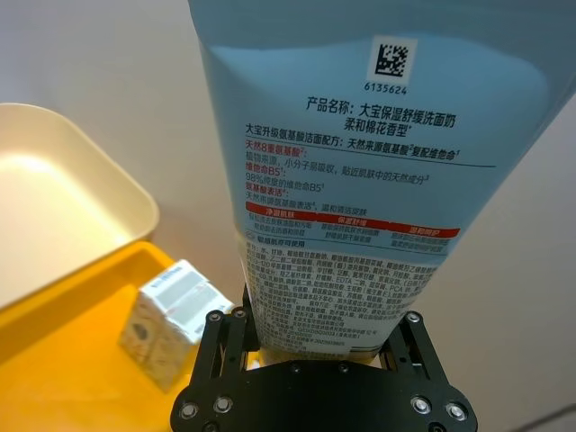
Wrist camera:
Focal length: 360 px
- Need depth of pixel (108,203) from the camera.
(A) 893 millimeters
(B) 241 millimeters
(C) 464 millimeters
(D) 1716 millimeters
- C
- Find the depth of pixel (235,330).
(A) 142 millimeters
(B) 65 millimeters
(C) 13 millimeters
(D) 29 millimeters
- A
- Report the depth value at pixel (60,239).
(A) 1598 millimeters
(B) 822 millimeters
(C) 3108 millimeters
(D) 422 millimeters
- D
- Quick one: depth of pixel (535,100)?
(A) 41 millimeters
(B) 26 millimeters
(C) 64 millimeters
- C
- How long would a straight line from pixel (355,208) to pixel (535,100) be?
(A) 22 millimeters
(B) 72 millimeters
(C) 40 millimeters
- C
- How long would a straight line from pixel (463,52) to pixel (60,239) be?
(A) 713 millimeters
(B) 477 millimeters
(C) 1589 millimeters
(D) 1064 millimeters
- B
